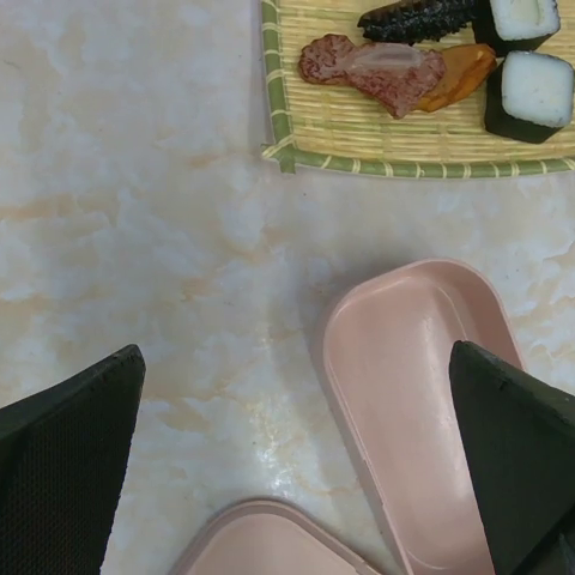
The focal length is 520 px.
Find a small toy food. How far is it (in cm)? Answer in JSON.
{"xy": [394, 72], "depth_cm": 28.4}
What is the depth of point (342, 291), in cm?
29.2
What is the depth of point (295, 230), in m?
0.30
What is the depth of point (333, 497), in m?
0.30
